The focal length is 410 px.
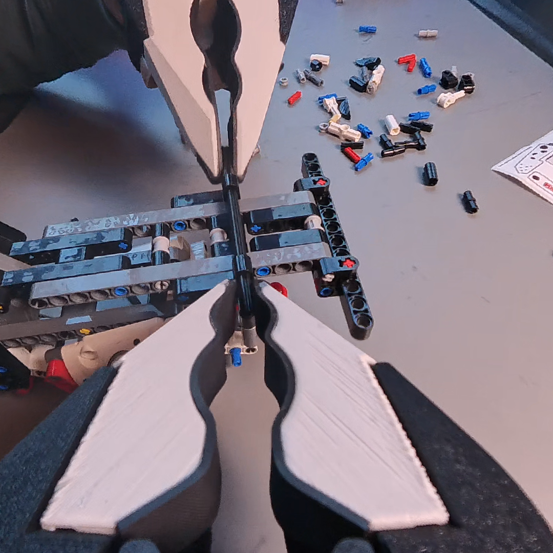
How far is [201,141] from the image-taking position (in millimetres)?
191

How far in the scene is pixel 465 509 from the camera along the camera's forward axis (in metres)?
0.064

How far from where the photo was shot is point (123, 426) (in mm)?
74

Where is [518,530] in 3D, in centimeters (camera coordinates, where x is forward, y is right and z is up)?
(6.1, 3.6, -3.9)

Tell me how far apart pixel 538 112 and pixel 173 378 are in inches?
14.07

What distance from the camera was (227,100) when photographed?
0.374 meters

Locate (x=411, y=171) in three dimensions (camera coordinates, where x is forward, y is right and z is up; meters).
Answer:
(0.302, 0.091, 0.068)

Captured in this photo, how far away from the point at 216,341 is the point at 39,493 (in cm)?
5.1

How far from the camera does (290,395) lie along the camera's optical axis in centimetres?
8.9

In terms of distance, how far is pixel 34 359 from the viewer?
17.3 centimetres

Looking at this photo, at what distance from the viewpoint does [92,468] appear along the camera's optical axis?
6.6cm

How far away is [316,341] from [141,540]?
0.061m

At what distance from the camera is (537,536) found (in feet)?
0.198

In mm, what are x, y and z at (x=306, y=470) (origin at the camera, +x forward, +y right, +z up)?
(68, 5, -34)

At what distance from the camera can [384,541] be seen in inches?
2.29
